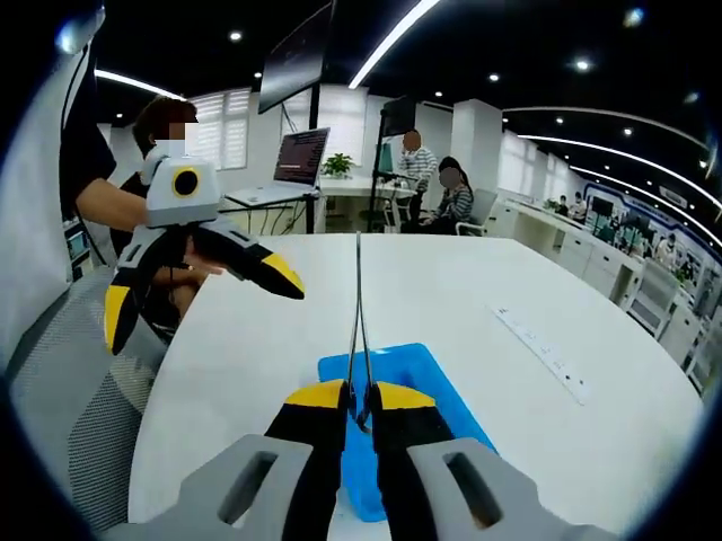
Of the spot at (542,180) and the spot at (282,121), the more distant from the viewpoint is the spot at (542,180).
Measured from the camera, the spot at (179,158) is 6 inches away.
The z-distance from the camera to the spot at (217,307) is 14 inches.
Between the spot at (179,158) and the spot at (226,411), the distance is 10 inches.
